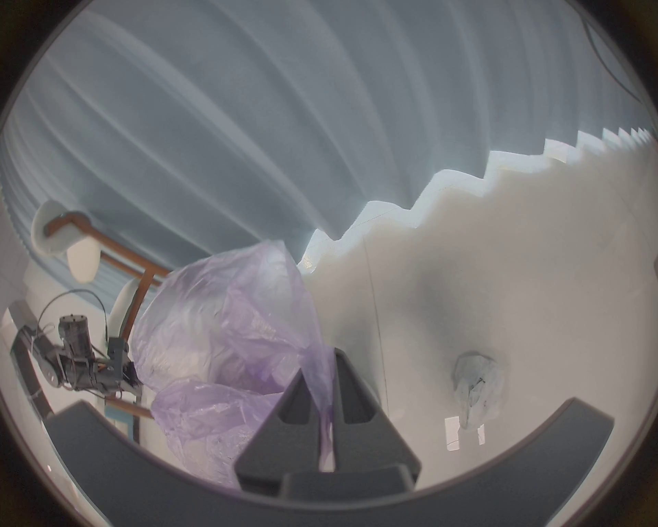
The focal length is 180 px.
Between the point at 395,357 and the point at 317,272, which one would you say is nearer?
the point at 395,357

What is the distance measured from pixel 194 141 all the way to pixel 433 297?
584mm

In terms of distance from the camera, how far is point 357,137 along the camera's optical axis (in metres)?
0.32

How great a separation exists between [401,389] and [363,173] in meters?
0.48

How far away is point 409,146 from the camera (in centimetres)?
28.6

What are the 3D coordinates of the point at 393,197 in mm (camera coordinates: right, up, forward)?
(170, 172, 423)

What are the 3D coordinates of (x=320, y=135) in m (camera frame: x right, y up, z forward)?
(-0.015, 0.262, 0.312)

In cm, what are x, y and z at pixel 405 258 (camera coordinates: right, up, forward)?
(17.7, 1.4, 38.2)

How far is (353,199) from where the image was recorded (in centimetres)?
43.6

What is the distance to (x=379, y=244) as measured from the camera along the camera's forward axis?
44.5cm

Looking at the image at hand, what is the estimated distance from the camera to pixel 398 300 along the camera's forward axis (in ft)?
1.15

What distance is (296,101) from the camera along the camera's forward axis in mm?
253

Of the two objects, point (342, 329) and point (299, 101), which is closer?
point (299, 101)

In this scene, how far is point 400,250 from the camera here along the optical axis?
0.40 meters

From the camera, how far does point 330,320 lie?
0.43m

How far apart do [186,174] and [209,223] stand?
0.20 meters

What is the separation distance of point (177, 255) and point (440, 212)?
0.84m

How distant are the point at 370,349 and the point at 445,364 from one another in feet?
0.48

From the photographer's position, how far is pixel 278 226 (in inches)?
18.48

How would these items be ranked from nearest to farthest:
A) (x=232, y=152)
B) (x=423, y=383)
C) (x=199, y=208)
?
(x=423, y=383) < (x=232, y=152) < (x=199, y=208)

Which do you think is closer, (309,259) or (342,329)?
(342,329)

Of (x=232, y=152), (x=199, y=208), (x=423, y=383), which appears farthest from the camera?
(x=199, y=208)

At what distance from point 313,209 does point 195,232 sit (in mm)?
366
